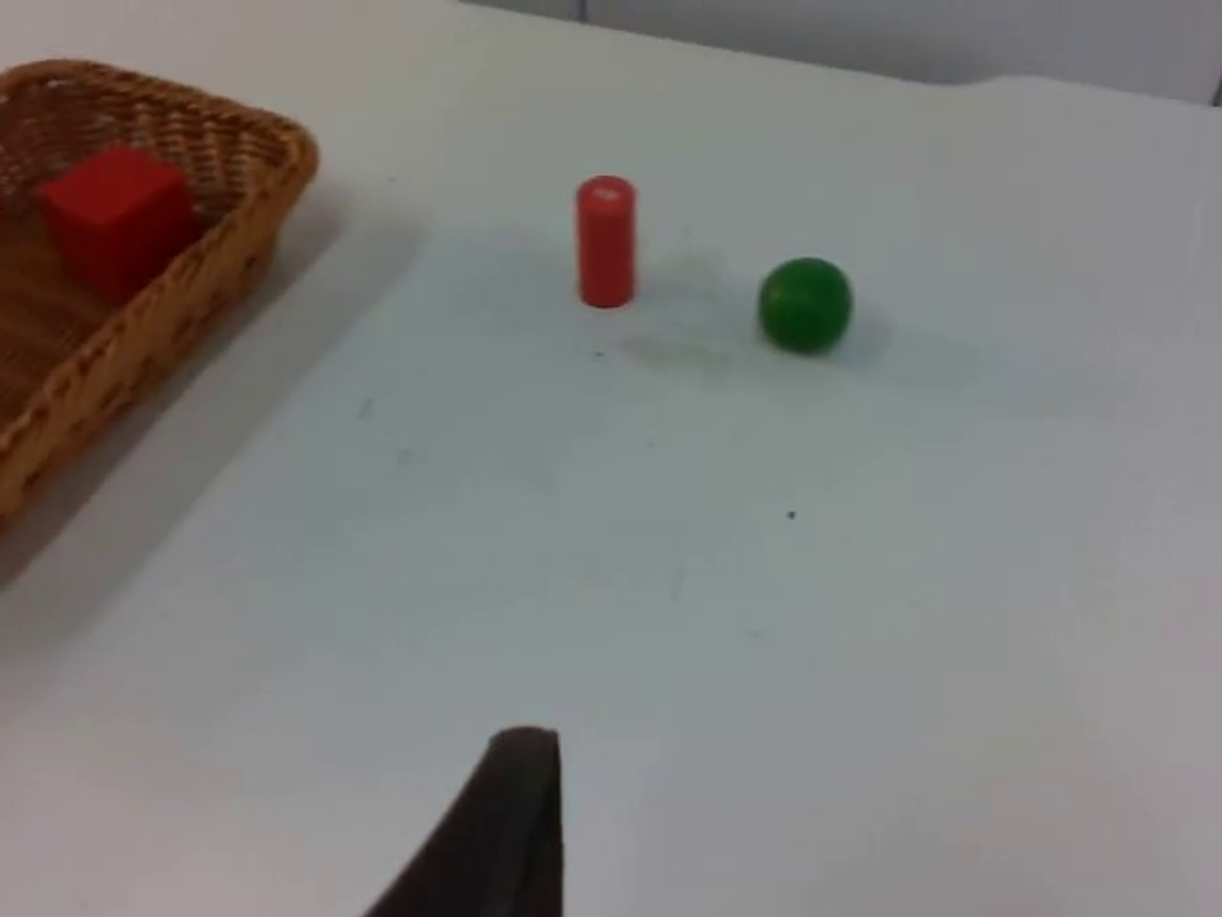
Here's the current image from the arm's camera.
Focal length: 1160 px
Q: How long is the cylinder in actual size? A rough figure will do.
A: 0.06 m
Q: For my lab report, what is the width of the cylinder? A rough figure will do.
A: 0.03 m
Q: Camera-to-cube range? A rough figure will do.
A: 0.53 m
